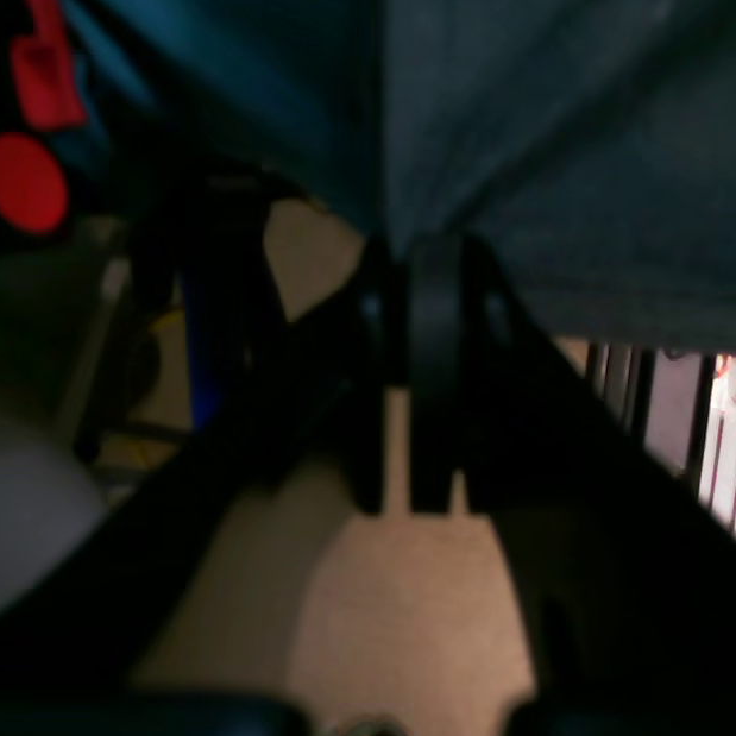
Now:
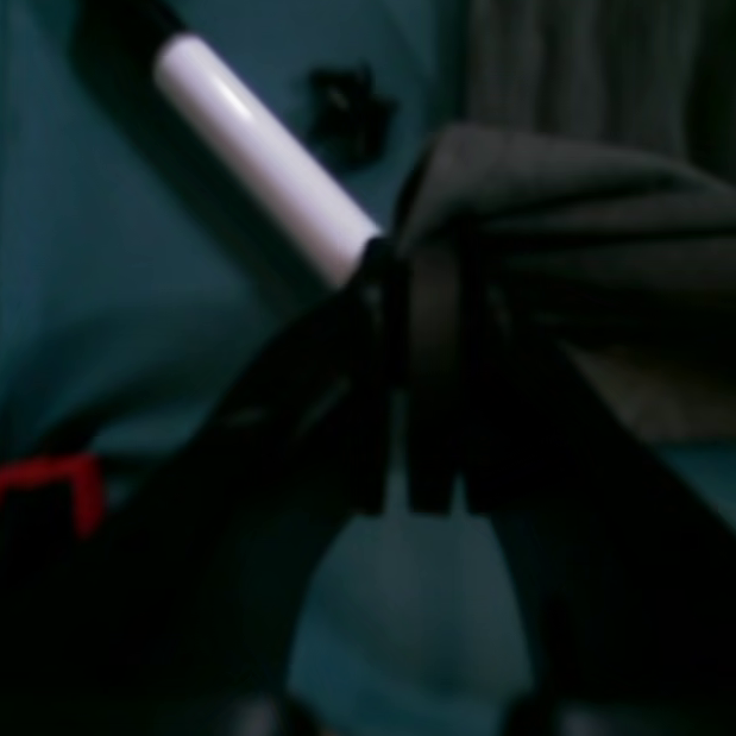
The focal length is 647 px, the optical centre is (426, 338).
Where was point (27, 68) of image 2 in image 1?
out of view
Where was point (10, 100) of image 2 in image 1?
out of view
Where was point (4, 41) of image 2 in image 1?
out of view
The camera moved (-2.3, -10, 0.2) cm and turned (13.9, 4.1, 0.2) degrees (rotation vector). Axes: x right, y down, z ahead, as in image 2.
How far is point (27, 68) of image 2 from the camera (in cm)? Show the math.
In image 1: out of view, so can't triangulate
Depth ~ 17.7 cm
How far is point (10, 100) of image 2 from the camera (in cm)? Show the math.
In image 1: out of view, so can't triangulate
Depth ~ 17.7 cm
